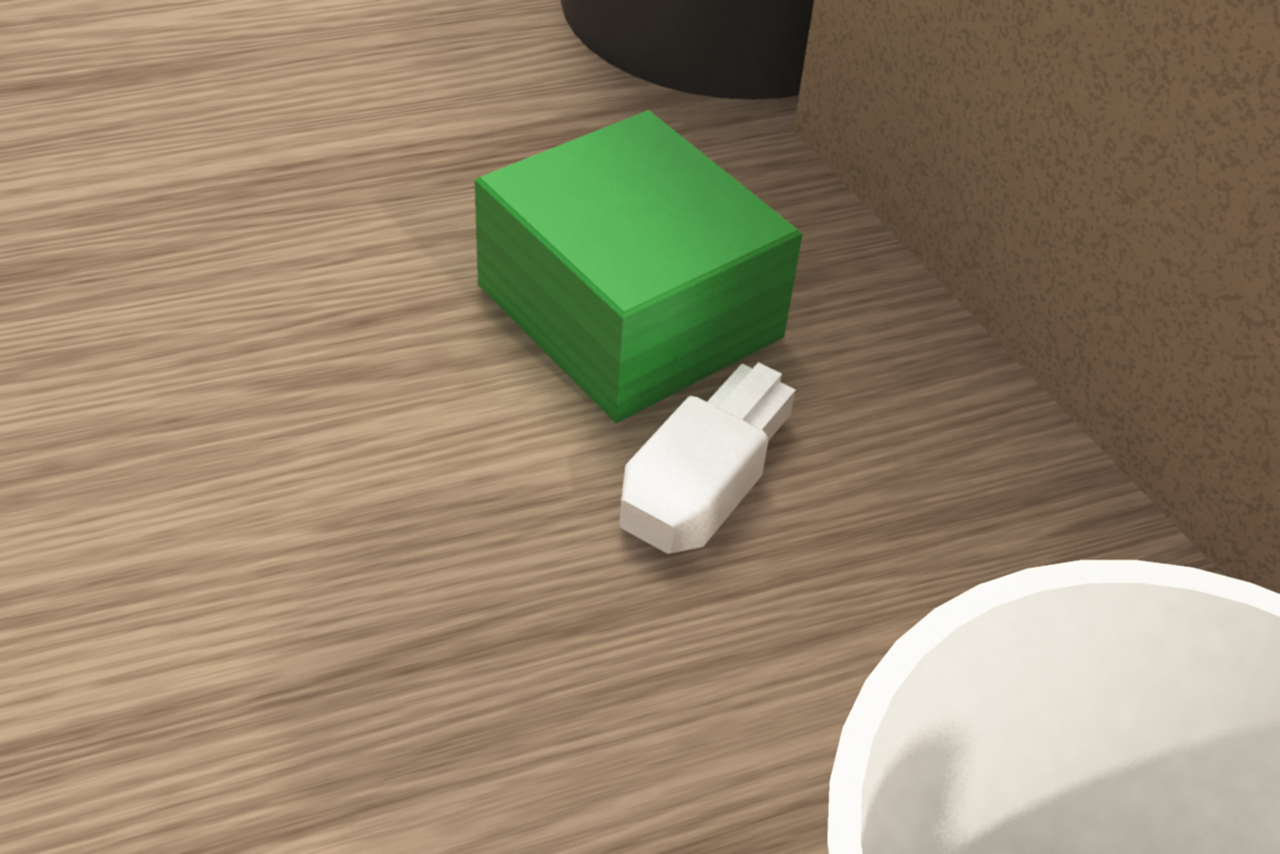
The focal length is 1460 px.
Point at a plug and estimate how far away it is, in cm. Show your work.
Location: (703, 461)
Edges: (666, 422), (748, 489)
Span in pixels = sqrt((748 - 666)**2 + (489 - 422)**2) = 106 px
Physical span ~ 1.9 cm
Depth = focal length * physical span / span in pixels = 1460 * 1.9 / 106 = 26.2 cm
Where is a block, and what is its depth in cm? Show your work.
Location: (634, 261)
Edges: (536, 155), (740, 359)
Span in pixels = sqrt((740 - 536)**2 + (359 - 155)**2) = 288 px
Physical span ~ 5.6 cm
Depth = focal length * physical span / span in pixels = 1460 * 5.6 / 288 = 28.4 cm
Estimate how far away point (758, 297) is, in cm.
27.8
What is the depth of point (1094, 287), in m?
0.266
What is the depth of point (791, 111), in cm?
35.0
